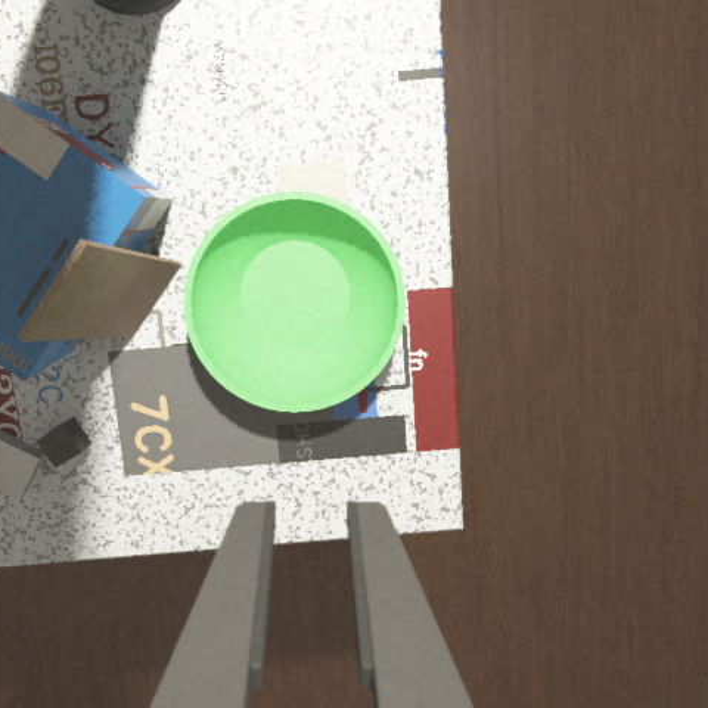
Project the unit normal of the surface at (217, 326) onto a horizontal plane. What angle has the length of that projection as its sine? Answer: 56°
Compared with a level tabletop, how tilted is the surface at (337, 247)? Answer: 46°
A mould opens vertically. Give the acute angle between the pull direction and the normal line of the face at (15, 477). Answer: 0°
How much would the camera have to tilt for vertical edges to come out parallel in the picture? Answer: 78°
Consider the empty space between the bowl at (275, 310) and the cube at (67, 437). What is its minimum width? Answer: 4.6 inches
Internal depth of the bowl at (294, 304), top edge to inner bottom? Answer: 1.8 inches
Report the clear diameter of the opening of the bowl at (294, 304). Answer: 5.2 inches
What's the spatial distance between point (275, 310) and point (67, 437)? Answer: 6.7 inches
